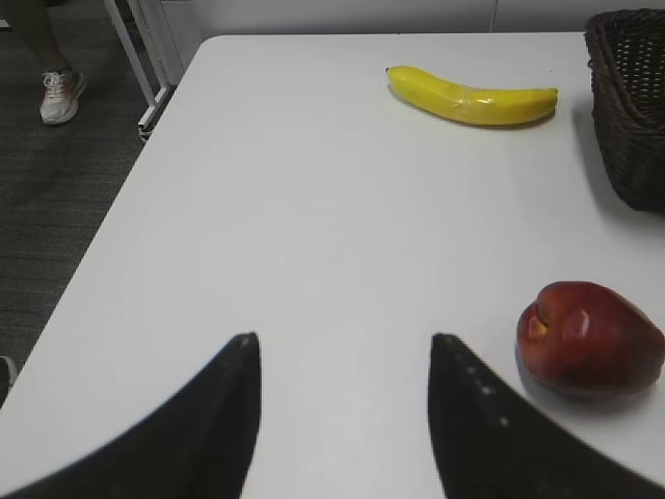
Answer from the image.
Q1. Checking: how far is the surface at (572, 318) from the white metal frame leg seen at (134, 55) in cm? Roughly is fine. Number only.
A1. 133

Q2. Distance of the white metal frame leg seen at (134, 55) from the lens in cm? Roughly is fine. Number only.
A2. 133

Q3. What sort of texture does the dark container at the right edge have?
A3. It has a woven, wicker-like texture.

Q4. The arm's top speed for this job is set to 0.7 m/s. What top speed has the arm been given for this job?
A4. 0.7 m/s

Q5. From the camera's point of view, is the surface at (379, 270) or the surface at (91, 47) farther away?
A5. surface at (91, 47)

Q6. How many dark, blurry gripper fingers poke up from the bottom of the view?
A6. Two

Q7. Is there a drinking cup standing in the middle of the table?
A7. No, there isn't

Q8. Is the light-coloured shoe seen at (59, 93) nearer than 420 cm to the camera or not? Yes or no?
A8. Yes.

